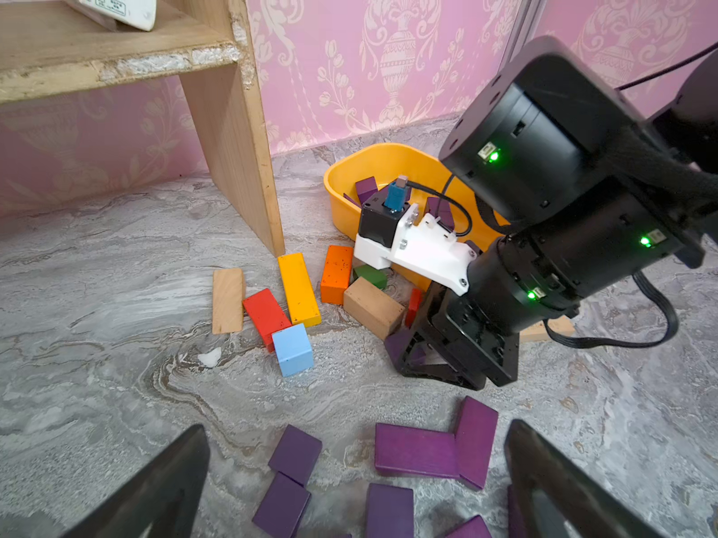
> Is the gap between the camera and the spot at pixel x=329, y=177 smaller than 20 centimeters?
No.
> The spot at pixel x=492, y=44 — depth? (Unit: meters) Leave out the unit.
0.669
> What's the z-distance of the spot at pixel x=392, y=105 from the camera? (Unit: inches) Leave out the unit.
25.0
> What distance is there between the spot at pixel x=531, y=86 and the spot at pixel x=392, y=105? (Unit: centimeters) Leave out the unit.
56.7
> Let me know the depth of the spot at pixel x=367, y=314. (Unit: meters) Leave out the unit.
0.305
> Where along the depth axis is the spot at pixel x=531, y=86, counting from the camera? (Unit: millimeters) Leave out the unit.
128
